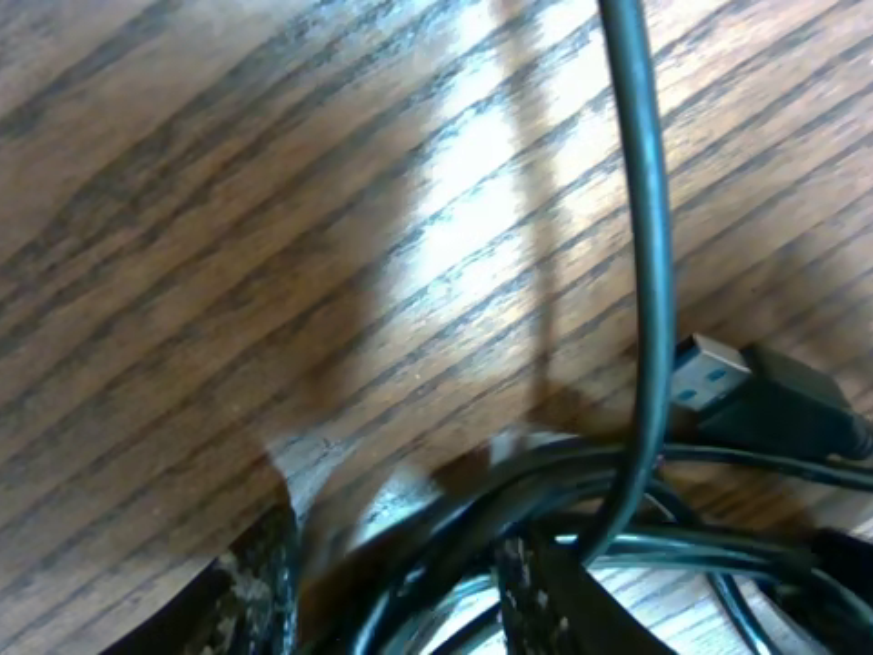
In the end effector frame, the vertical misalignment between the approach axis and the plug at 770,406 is 1.8 cm up.
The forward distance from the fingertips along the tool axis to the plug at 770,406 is 1.0 cm.
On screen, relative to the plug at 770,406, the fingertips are lower.
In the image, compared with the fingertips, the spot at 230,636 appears lower.
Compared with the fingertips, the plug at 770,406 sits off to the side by 6.1 cm to the right.
